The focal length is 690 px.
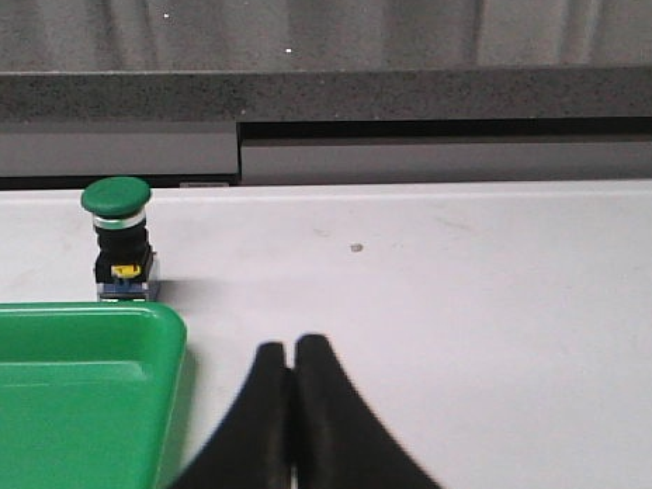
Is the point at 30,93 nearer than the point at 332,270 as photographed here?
No

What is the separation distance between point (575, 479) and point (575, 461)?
10 mm

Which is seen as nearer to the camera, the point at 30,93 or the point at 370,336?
the point at 370,336

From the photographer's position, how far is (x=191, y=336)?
0.398 metres

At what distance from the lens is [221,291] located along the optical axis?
43.4cm

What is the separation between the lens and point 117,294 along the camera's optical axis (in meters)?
0.398

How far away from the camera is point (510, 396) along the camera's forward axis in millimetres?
366

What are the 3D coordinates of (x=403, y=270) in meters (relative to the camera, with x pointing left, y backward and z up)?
(-0.051, -0.460, -0.017)

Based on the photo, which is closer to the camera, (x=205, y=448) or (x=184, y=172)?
(x=205, y=448)

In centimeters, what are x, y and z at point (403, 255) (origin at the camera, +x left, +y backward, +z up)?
(-5.3, -47.4, -0.7)

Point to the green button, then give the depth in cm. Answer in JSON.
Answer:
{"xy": [115, 196], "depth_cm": 38.0}

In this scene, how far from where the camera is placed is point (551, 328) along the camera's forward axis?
1.357 ft

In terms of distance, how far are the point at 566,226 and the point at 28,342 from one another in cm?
36.8

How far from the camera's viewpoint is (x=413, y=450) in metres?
0.334

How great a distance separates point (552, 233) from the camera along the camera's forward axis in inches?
19.76

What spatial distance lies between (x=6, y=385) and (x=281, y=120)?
26.3cm

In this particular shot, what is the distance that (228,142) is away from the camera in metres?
0.539
